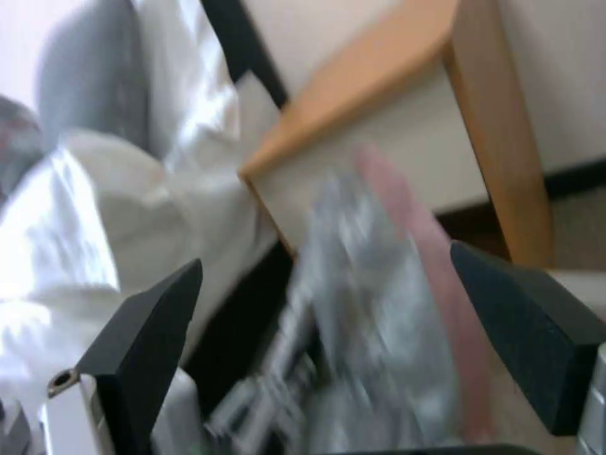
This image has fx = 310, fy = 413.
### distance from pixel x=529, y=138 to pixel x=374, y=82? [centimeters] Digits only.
42.5

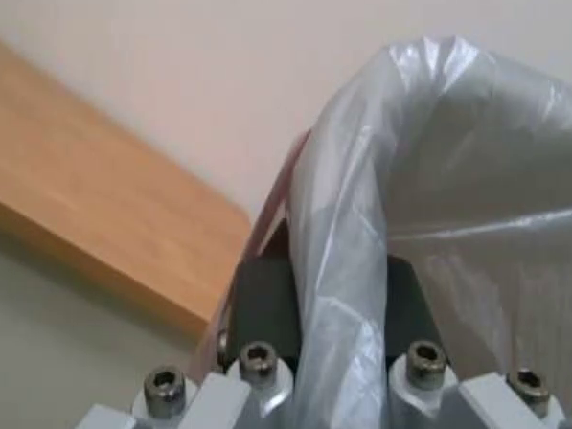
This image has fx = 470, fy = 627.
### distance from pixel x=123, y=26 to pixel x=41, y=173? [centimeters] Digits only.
28.8

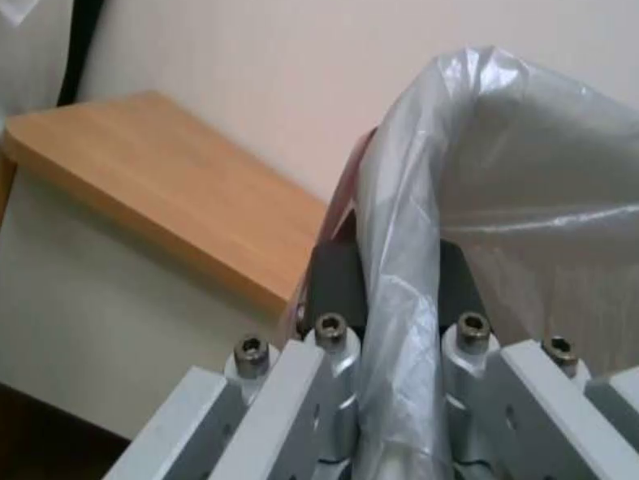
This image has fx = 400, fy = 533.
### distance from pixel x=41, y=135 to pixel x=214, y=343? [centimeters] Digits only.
17.3

